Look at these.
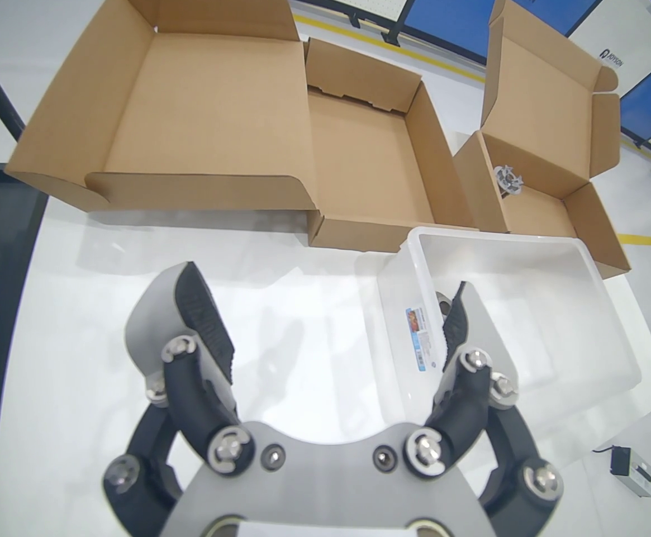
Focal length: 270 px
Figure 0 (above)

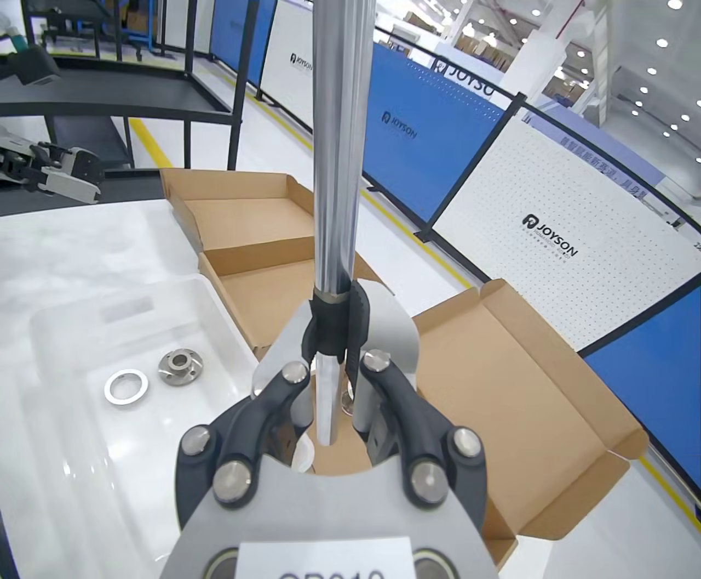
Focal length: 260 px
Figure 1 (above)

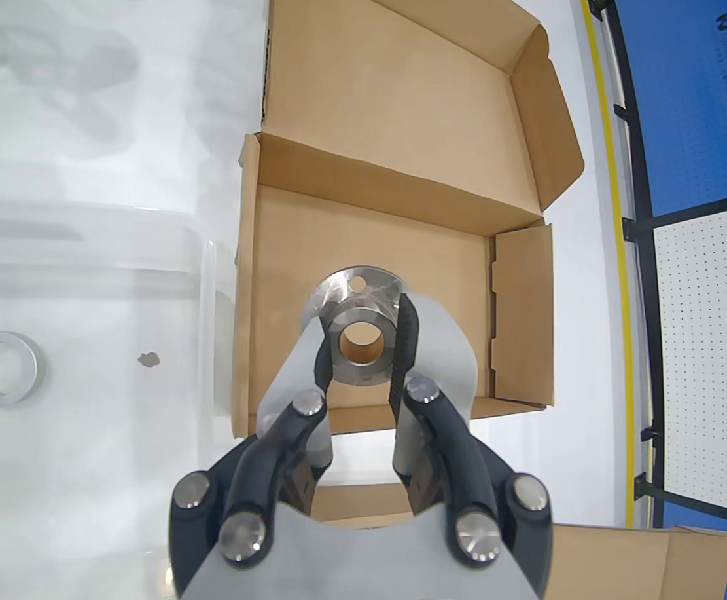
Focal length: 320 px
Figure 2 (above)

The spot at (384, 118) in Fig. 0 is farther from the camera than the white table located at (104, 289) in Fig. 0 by 22.7 cm.
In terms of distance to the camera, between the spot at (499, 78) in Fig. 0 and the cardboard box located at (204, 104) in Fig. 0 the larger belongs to the spot at (499, 78) in Fig. 0.
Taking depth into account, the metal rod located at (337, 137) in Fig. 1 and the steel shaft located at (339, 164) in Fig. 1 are 0.8 cm apart.
